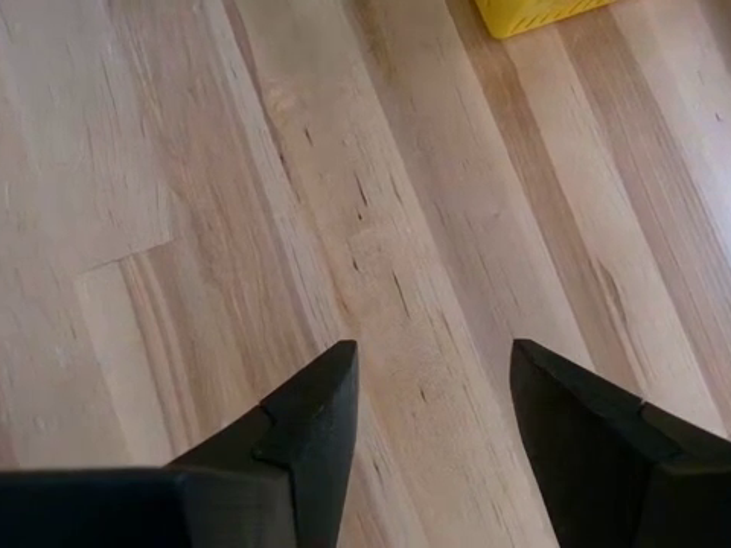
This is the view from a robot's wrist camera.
depth at point (392,442) (inches) ... 7.4
point (596,198) depth value (inches) ... 8.0
straight-line distance point (392,442) to point (76,81) (inches) ... 7.3
lens-to-point (76,81) distance (inches) ... 7.7
point (87,385) z-depth (inches) ... 7.2
